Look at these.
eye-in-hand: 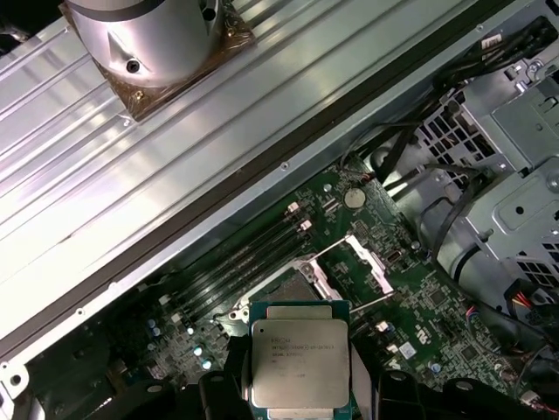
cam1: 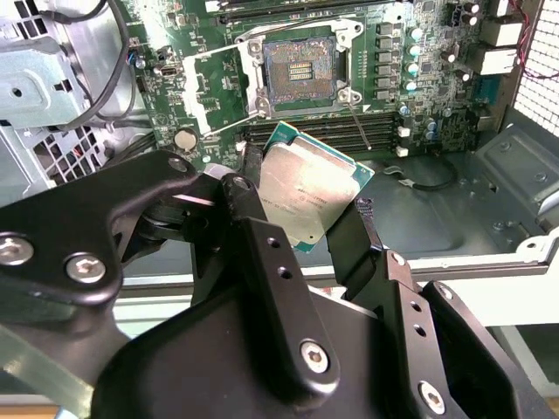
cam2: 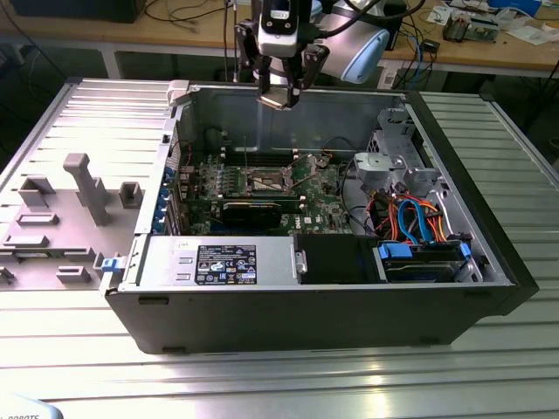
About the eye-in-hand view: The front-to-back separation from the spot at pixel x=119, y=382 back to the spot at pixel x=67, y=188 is 66 mm.
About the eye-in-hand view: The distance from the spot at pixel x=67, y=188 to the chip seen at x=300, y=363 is 339 mm.
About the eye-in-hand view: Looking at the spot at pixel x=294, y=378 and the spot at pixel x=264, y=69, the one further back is the spot at pixel x=264, y=69.
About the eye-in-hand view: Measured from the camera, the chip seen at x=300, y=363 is 147 mm away.
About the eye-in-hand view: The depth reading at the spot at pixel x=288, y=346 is 148 mm.
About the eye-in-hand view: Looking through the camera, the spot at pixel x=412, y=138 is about 353 mm away.
